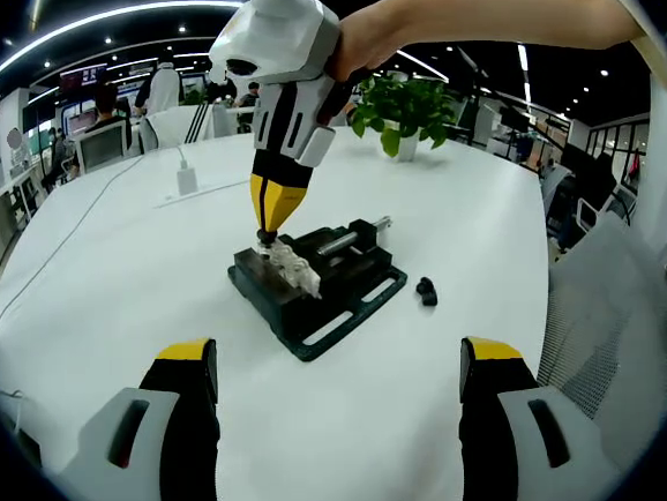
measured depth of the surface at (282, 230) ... 0.336 meters
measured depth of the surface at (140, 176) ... 0.508 meters
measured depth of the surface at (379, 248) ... 0.276 meters
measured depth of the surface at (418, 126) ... 0.646 meters
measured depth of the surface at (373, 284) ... 0.256 meters
